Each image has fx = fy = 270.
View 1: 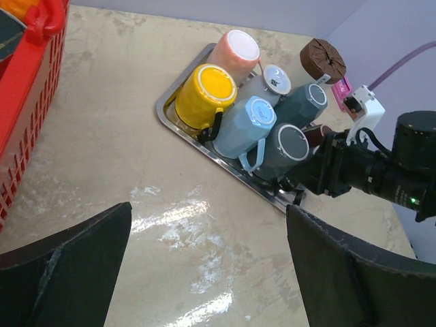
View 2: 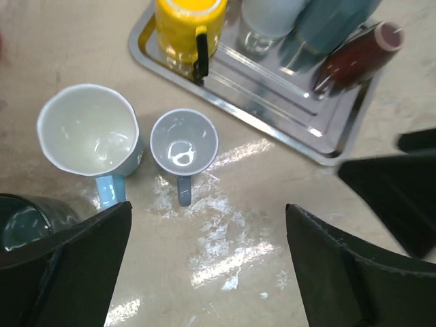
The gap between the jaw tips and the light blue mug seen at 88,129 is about 20 cm.
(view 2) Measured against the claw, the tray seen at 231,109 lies right.
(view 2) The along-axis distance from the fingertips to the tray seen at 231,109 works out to 22 cm.
